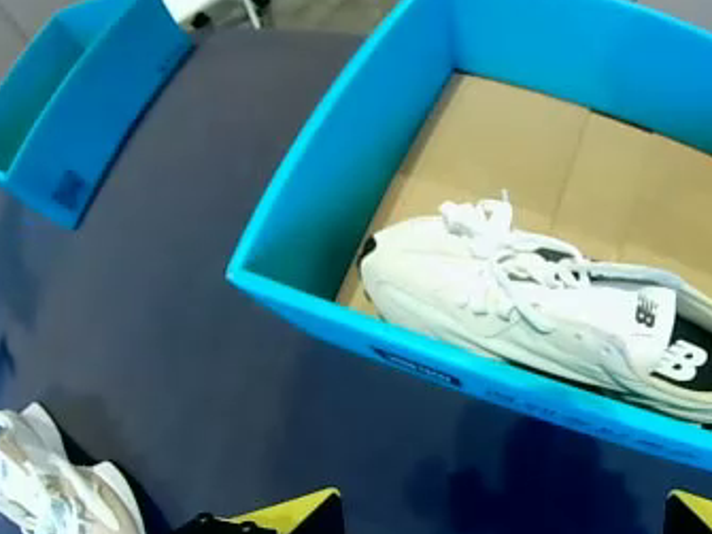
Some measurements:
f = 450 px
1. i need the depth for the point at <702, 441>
It's 5.8 inches away.
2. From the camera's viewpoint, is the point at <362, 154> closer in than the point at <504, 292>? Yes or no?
no
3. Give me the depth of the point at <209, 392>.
14.9 inches from the camera.
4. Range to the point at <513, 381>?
7.2 inches or so.
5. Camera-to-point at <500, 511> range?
The camera is 11.0 inches from the point at <500, 511>.
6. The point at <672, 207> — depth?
The camera is 12.6 inches from the point at <672, 207>.
